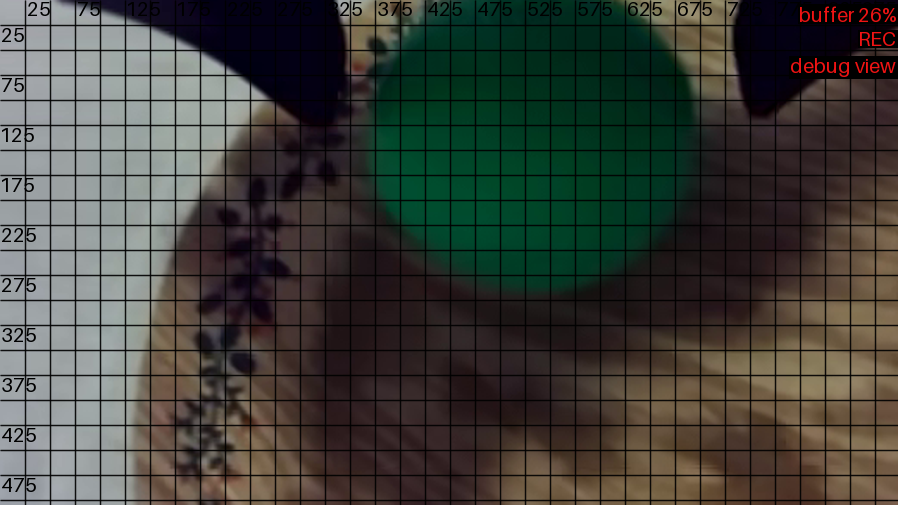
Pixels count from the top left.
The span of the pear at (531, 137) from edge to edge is 0.059 m.
